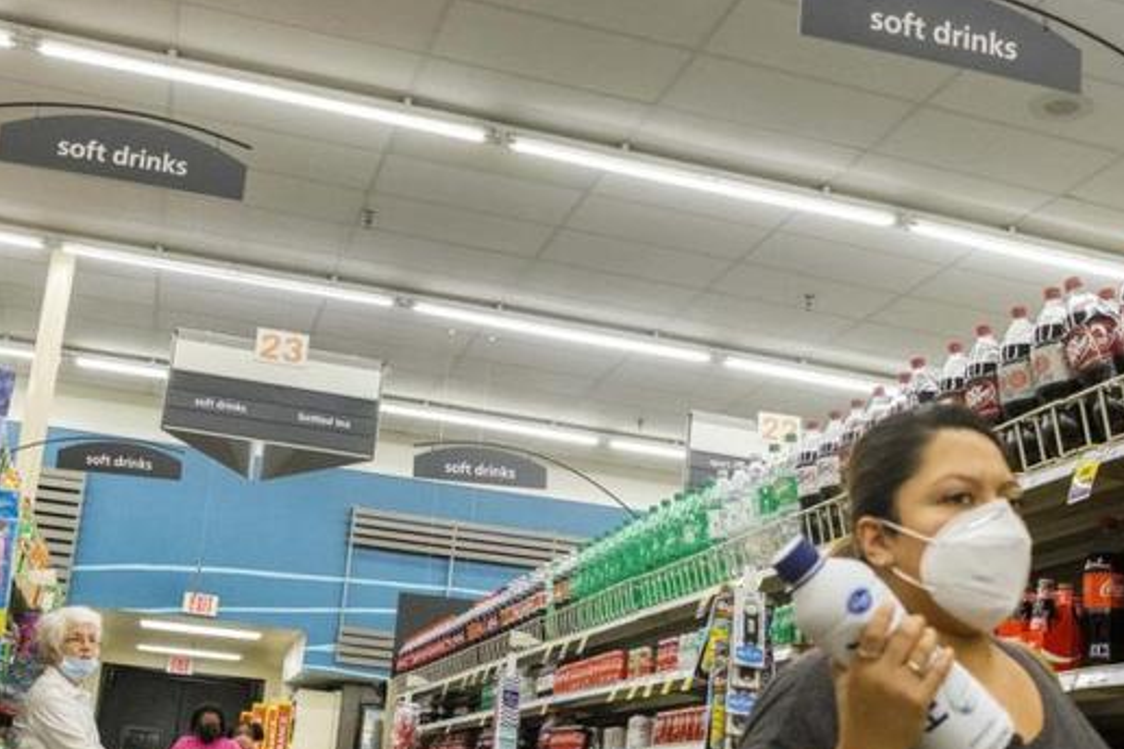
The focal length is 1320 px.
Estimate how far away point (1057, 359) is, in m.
2.855
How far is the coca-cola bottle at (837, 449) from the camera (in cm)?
377.7
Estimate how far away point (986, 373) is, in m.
3.147
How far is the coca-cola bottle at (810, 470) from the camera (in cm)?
384.4
